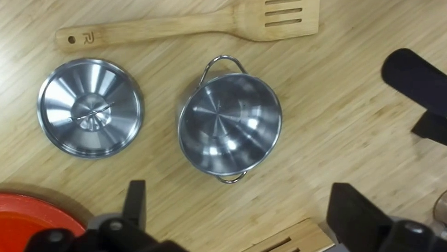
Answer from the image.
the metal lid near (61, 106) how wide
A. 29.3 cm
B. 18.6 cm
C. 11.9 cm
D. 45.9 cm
C
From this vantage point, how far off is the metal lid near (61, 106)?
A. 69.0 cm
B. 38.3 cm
B
